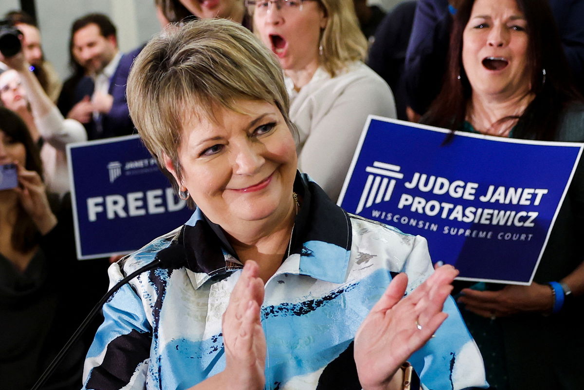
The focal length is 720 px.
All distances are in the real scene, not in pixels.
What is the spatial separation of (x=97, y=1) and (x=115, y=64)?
2.09m

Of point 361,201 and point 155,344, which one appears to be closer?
point 155,344

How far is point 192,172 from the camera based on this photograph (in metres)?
1.28

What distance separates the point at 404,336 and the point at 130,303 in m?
0.51

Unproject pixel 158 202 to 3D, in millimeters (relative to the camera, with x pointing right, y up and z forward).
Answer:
(-450, -24, 2428)

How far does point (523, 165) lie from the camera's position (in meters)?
1.81

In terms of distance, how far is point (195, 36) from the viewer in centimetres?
129

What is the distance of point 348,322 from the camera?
126cm

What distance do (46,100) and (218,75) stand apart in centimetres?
180

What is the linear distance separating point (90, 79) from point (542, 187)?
2.33 metres

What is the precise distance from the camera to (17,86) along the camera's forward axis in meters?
2.92

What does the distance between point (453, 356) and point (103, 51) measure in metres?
2.81

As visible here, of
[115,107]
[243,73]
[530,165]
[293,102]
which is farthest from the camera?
[115,107]

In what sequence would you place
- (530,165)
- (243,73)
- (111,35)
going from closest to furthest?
(243,73) → (530,165) → (111,35)

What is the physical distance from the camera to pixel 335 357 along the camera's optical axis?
4.13 feet

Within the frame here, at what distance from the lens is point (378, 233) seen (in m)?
1.34

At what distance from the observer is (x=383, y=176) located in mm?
1871

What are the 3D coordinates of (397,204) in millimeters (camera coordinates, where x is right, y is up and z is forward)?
(271, -23, 1855)

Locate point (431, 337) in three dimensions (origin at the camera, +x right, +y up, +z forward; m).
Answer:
(0.20, -0.21, 1.06)

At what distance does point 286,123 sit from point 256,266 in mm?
349

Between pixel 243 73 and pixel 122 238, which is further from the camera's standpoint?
pixel 122 238

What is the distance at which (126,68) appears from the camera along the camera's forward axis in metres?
2.77
